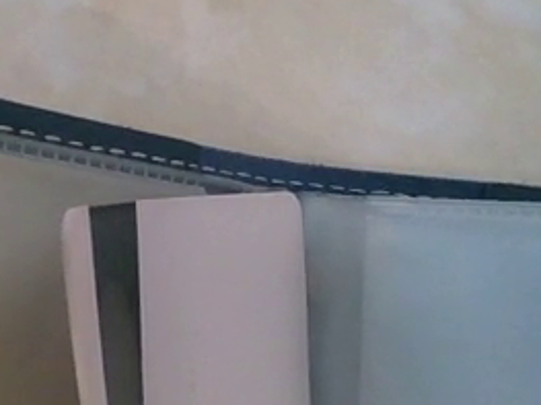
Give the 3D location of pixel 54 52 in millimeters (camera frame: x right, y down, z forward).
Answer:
(-31, -22, 117)

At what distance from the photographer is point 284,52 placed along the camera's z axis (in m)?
0.121

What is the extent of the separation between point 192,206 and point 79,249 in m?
0.021

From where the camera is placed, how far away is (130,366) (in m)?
0.093

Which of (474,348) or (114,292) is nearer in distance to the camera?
(114,292)

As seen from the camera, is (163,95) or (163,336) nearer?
(163,336)

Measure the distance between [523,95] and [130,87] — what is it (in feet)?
0.185

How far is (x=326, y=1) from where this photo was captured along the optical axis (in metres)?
0.123

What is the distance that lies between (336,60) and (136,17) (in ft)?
0.097

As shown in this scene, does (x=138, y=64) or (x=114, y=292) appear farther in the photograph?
(x=138, y=64)

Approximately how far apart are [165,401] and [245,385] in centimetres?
1.3

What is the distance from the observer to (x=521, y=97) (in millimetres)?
125

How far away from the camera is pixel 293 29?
0.399 feet

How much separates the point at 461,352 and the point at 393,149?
0.100 feet

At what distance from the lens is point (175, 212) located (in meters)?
0.103

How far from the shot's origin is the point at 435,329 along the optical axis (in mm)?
113

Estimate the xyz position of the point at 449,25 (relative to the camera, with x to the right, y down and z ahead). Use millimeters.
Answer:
(25, -25, 125)

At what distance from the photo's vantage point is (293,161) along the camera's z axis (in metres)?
0.120

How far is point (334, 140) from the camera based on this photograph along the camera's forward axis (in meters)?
0.121

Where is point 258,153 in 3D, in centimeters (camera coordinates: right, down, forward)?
(-0.2, -0.7, 11.9)
